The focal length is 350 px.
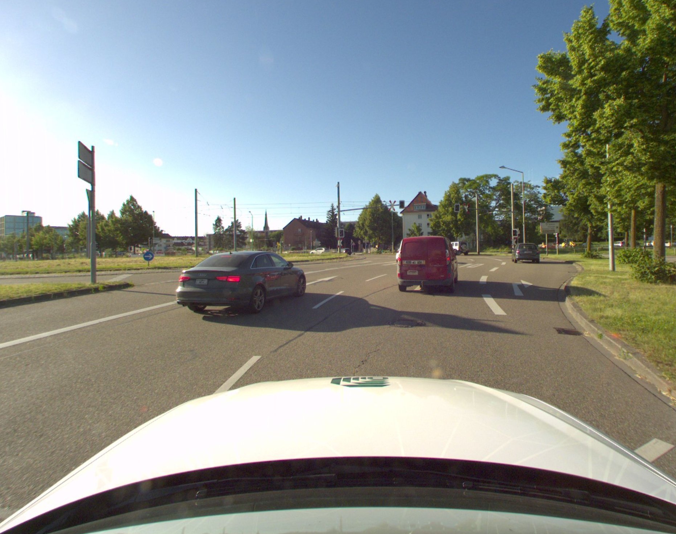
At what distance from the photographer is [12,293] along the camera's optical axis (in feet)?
34.0

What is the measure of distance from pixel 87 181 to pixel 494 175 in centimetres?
6011

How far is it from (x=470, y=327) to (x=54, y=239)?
101 meters

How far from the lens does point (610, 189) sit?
547 inches

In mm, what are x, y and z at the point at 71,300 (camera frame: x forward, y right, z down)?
(10470, -7525, 906)

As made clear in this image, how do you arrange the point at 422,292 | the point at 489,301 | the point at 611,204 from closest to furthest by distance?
the point at 489,301 → the point at 422,292 → the point at 611,204

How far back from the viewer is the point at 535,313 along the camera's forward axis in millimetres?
7483

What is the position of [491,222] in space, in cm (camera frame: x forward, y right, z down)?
(5605, 2527, -717)

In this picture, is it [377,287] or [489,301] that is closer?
[489,301]

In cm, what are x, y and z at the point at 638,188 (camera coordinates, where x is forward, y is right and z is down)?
(1218, 1105, -285)

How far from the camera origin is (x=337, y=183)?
40.6 metres

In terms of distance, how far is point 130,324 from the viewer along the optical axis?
7.19 metres

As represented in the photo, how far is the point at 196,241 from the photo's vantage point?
4416 cm

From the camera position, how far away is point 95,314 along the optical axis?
27.5 ft

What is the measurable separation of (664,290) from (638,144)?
403cm

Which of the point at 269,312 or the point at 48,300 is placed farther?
the point at 48,300

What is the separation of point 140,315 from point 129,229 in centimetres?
8469

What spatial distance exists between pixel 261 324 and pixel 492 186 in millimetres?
59696

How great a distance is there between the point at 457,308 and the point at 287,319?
3959 mm

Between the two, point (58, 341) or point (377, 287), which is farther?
point (377, 287)

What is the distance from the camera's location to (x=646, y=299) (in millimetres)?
8098

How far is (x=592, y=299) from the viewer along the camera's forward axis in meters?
8.07

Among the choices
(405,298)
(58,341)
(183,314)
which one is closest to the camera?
(58,341)
